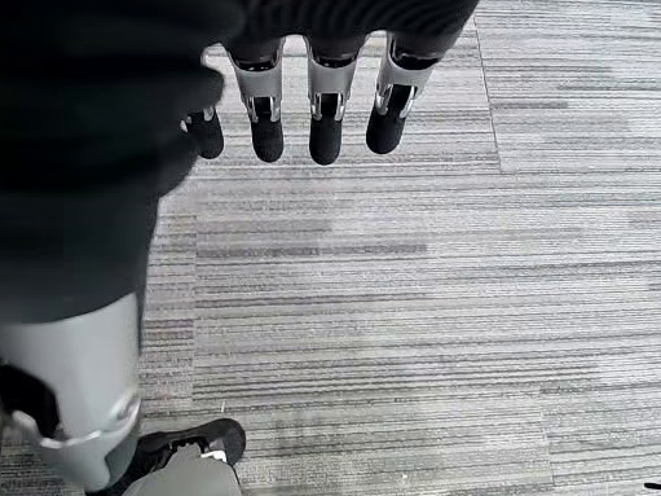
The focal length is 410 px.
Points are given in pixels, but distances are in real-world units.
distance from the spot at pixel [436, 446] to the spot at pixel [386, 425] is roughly 2.6 inches
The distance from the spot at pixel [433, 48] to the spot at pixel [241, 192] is 18.6 inches.
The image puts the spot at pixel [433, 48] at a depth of 4.3 inches.
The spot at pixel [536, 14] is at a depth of 27.5 inches.
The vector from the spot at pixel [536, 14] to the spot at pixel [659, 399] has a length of 23.4 inches.
